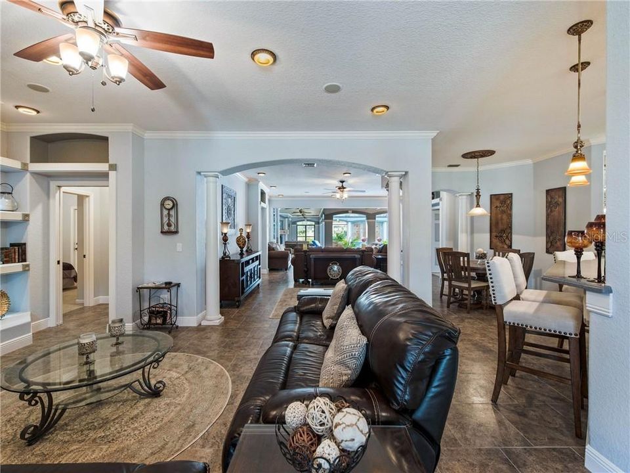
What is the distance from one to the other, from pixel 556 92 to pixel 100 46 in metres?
3.99

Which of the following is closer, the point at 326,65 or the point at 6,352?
the point at 326,65

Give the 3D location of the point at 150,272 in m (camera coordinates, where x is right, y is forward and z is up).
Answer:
(-2.36, 3.95, -0.51)

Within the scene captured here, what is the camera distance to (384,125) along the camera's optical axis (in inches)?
143

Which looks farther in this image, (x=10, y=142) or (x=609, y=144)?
(x=10, y=142)

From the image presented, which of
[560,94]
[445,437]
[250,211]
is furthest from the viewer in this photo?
[250,211]

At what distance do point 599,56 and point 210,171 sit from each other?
421 centimetres

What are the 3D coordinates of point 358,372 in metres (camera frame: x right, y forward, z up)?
(0.22, 1.38, -0.68)

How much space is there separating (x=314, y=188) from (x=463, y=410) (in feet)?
25.3

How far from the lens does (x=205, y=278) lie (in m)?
4.20

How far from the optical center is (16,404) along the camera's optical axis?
2178 millimetres

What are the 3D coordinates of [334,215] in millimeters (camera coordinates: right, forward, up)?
(1121, 15914, 1235)

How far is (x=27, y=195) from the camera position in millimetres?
3627

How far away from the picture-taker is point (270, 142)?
3.94m

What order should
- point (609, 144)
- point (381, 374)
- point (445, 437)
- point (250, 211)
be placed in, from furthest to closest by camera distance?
point (250, 211) → point (445, 437) → point (609, 144) → point (381, 374)

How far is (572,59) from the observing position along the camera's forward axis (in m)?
2.27

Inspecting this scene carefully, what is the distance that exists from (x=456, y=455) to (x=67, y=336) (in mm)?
4553

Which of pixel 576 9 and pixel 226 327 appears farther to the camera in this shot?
pixel 226 327

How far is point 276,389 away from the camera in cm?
148

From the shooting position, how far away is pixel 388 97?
2.89 metres

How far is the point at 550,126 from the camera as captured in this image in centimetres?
375

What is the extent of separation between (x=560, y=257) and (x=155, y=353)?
180 inches

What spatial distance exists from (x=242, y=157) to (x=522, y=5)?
10.7 ft
